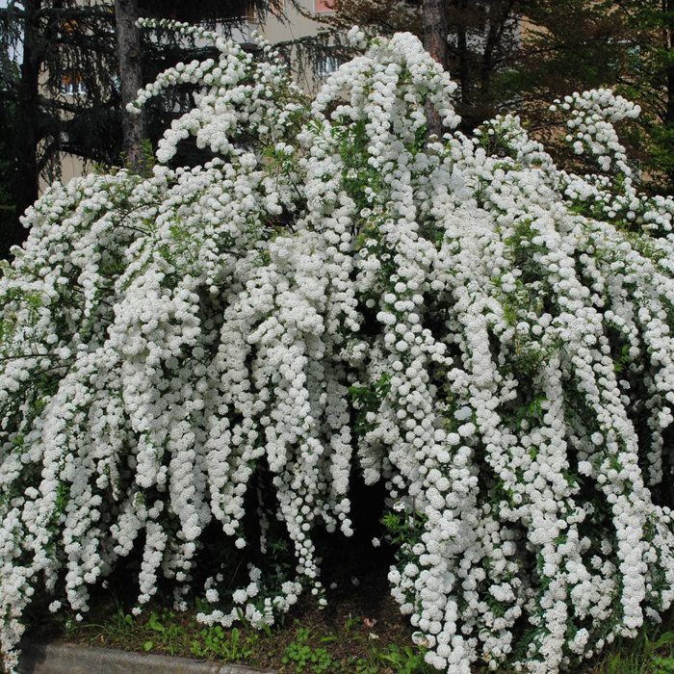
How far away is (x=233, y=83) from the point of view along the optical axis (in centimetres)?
409

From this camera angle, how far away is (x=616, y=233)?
365 cm

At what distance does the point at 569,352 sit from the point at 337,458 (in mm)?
1178

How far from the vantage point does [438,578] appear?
2959mm

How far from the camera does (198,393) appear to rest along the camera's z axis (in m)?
3.46

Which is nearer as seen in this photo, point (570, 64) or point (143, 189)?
point (143, 189)

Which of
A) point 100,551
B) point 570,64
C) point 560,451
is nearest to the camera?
point 560,451

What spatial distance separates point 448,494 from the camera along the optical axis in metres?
2.97

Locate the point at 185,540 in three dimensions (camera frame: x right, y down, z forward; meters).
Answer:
(-0.80, 1.07, 3.71)

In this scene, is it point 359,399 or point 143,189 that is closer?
point 359,399

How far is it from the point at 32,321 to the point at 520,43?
10.9 m

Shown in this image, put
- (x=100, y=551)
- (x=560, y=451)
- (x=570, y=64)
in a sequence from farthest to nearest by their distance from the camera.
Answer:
(x=570, y=64) → (x=100, y=551) → (x=560, y=451)

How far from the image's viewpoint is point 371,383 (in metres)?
3.47

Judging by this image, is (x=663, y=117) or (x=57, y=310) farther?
(x=663, y=117)

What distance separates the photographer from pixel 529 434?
10.5 feet

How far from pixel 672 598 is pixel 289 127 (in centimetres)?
320

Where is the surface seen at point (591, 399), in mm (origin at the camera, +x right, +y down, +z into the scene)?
(1123, 274, 3117)

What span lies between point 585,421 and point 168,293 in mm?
2057

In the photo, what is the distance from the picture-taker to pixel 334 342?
3.51m

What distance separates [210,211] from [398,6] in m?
9.36

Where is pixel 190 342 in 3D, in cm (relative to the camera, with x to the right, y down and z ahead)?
(-69, 2, 330)

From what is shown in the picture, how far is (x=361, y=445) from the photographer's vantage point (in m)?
3.53

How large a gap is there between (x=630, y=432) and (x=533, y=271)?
2.87 feet
